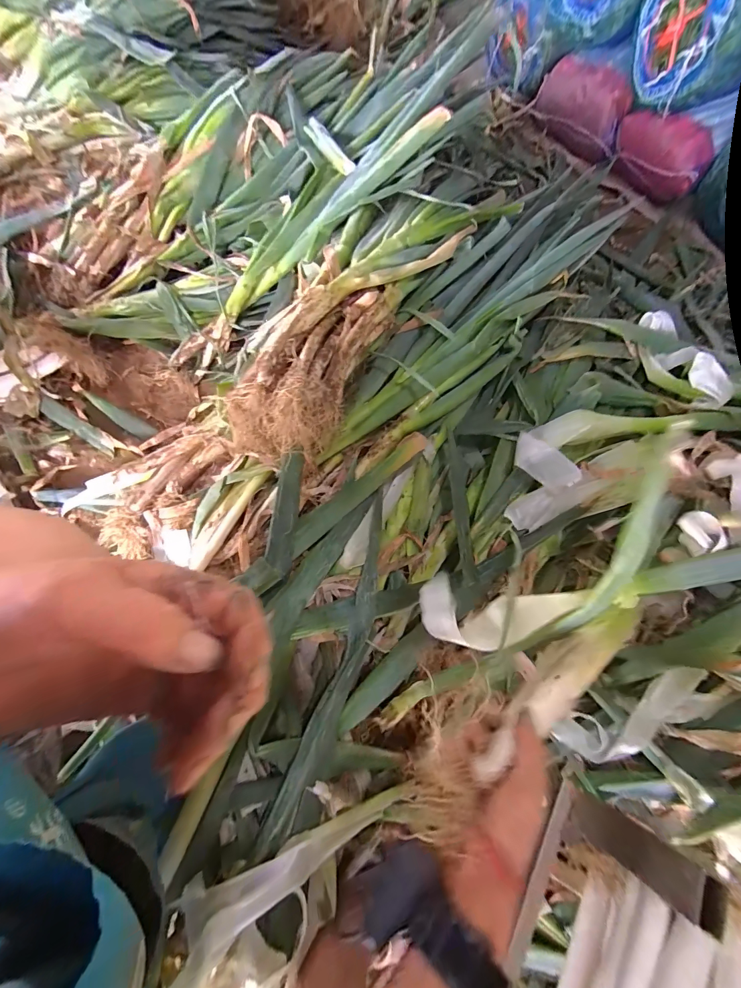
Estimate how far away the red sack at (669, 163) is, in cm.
102.9
